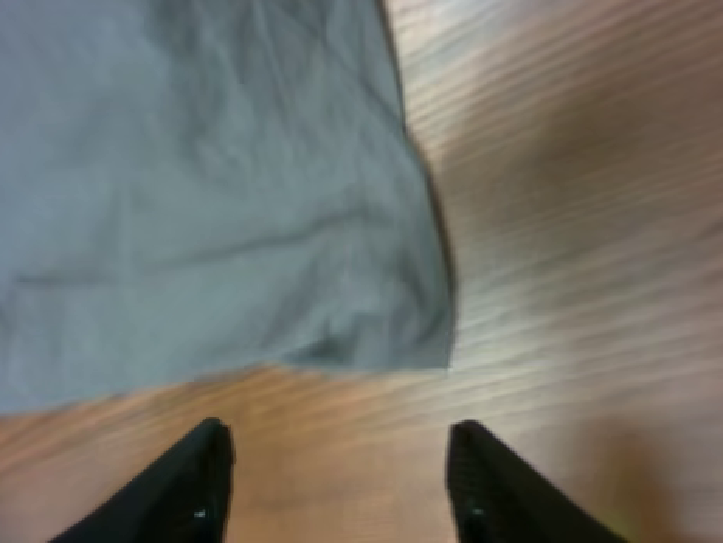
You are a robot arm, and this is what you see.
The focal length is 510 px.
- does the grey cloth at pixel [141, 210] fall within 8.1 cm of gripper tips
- No.
